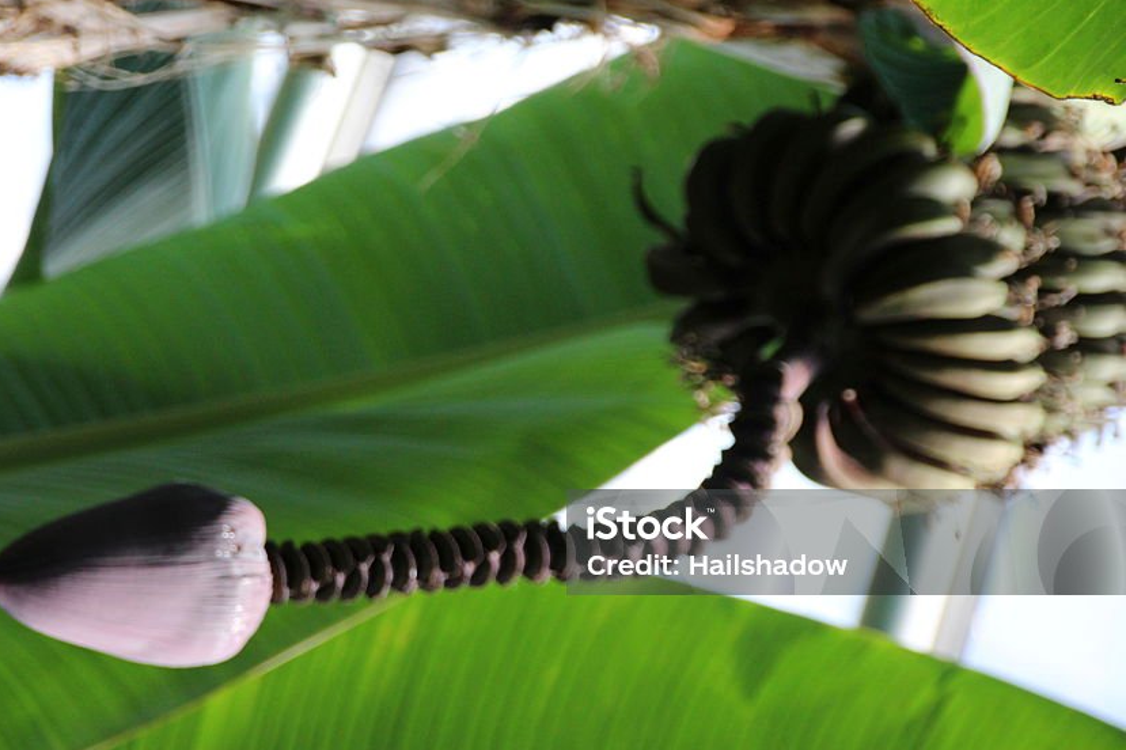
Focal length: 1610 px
[INFO] the curved stem width (real): 3.2 centimeters.
[INFO] width of the green banana at 872,455 in scene: 3.9 centimeters.
